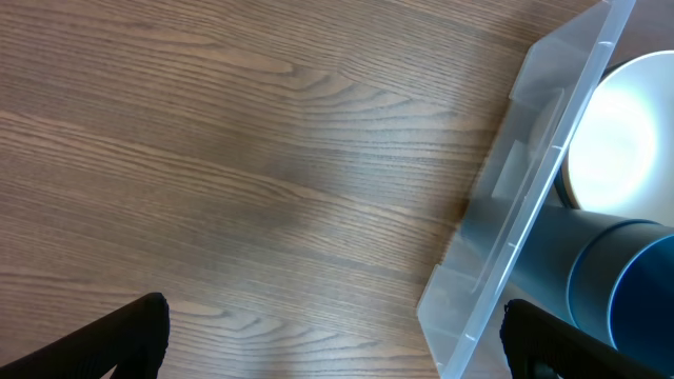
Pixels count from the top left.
**What's the z-distance of pixel (234, 104) from the camera? Reply in plain English.**
Pixel (234, 104) sits about 36.4 centimeters away.

**Could you estimate how far pixel (452, 210) is from the camera? Reply in plain English.**
It's about 39.5 centimeters away.

**Give me the depth of pixel (602, 240). Reply in plain English.**
That's 21.3 centimeters.

**Distance of pixel (388, 146) from the lens? Reply in plain English.**
Maybe 38.0 centimeters.

